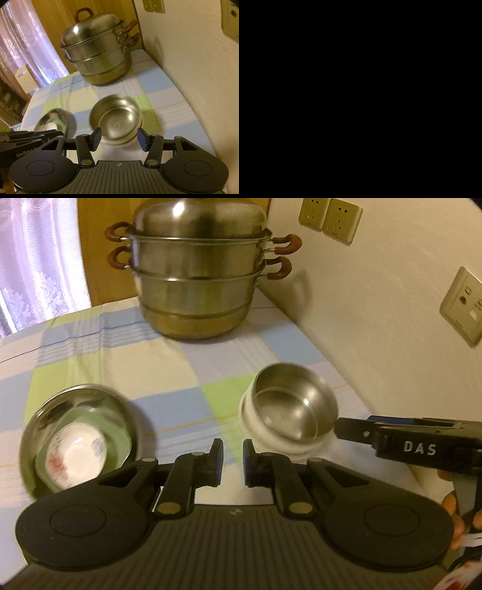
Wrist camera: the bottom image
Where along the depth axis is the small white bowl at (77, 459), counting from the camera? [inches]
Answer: About 10.2 inches from the camera.
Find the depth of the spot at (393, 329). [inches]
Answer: The spot at (393, 329) sits about 12.6 inches away.
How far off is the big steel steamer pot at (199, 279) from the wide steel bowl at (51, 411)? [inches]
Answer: Around 12.9 inches.
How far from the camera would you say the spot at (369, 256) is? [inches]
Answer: Around 12.2 inches.
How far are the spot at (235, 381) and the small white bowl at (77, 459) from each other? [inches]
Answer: Straight line: 11.7 inches.
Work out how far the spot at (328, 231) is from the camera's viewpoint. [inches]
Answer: Roughly 14.4 inches.
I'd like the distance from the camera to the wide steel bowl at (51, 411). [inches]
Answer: Close to 10.7 inches.
